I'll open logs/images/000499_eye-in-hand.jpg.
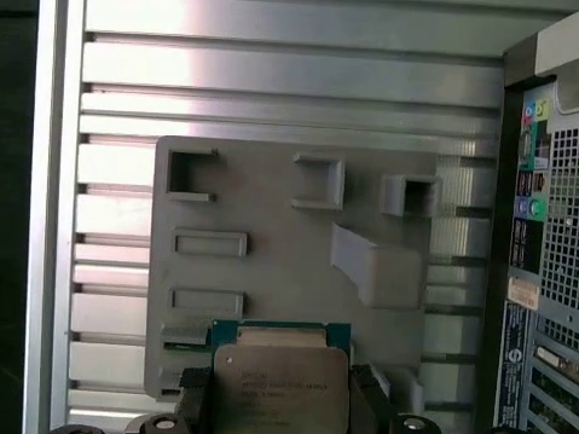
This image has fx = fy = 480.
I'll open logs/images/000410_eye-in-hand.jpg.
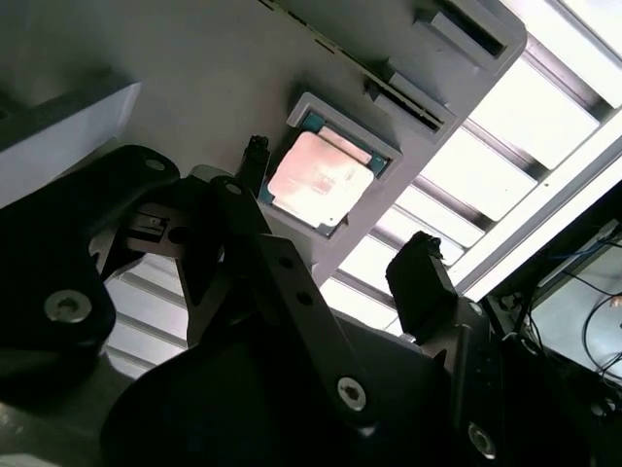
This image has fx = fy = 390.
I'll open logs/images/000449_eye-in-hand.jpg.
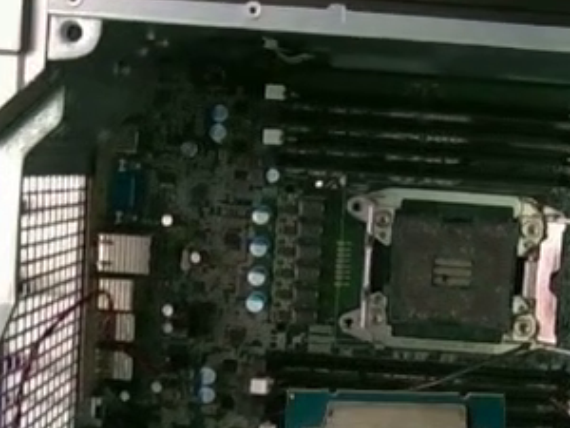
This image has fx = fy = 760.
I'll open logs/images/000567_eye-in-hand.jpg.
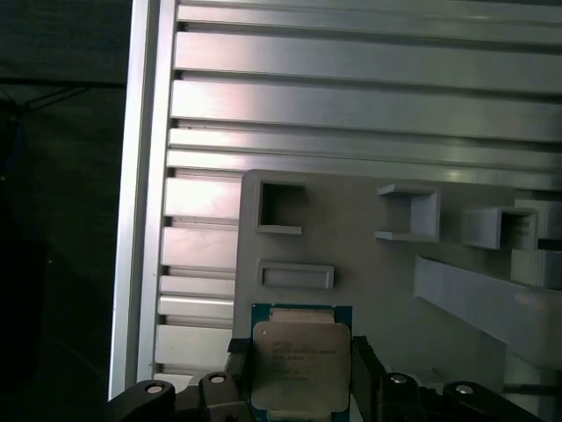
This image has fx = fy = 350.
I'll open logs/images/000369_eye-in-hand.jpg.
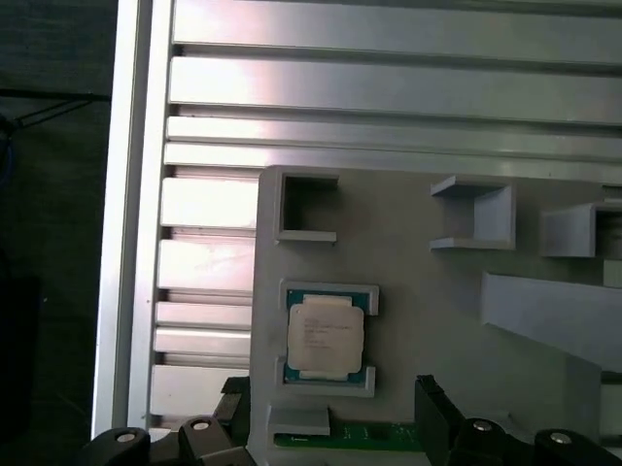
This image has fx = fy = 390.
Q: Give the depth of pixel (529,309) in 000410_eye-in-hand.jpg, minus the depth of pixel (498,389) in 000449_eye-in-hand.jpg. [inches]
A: 33.3 inches
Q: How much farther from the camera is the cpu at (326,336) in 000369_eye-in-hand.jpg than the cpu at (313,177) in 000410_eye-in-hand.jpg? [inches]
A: 1.2 inches
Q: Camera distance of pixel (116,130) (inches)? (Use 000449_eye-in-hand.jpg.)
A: approx. 13.1 inches
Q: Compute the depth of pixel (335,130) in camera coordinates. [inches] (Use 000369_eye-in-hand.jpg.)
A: approx. 9.8 inches
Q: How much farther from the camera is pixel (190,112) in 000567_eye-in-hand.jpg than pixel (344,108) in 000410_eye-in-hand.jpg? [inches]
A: 3.8 inches
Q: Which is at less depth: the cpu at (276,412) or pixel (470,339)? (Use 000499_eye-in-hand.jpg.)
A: the cpu at (276,412)
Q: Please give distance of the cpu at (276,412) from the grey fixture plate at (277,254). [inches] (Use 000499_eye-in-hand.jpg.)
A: approx. 8.9 inches
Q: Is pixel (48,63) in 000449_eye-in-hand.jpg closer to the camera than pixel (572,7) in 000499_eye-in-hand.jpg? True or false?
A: true
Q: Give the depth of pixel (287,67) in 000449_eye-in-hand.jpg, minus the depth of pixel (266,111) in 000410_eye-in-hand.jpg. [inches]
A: 6.1 inches
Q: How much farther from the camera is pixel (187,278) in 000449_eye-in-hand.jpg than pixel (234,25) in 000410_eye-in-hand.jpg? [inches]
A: 7.7 inches
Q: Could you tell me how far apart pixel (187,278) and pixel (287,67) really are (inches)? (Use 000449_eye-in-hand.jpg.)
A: approx. 4.4 inches
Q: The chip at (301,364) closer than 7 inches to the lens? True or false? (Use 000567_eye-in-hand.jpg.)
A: true
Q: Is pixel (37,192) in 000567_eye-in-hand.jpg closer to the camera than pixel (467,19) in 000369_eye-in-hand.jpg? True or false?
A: false
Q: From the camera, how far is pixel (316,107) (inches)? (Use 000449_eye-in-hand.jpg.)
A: approx. 13.8 inches
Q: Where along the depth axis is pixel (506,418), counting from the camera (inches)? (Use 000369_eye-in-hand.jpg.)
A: approx. 9.2 inches
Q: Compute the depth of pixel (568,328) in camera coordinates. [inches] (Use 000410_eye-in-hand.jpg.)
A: approx. 49.2 inches
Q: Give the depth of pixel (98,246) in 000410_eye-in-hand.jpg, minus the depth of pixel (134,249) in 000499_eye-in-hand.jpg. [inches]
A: -11.6 inches
